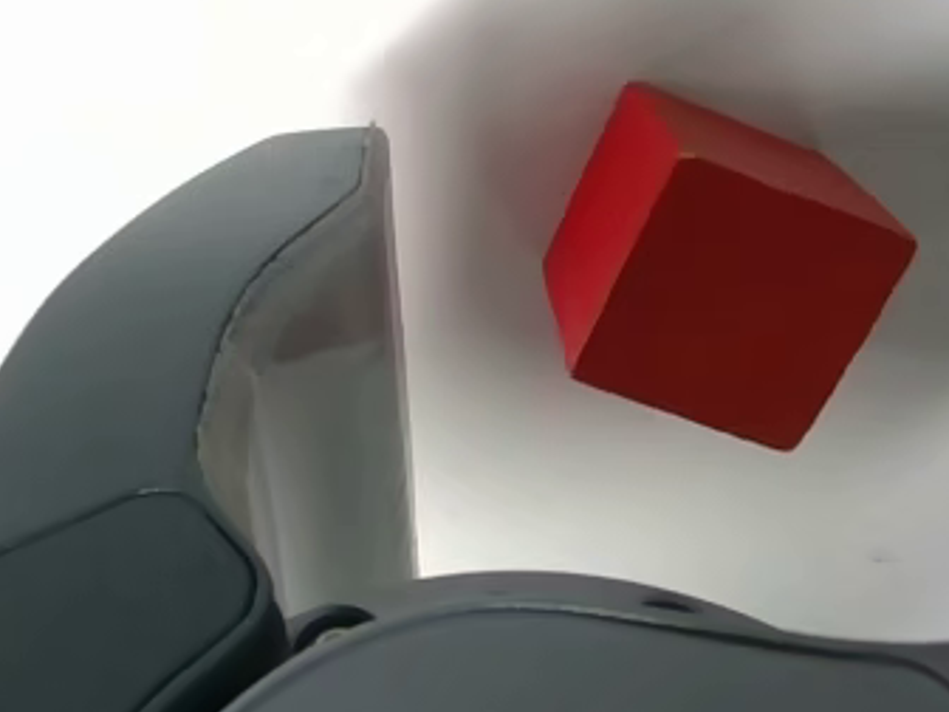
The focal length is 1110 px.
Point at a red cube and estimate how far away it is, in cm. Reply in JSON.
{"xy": [724, 269], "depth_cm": 16.2}
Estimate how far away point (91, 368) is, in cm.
8.6
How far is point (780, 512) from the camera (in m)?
0.226
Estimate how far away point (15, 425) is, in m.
0.082
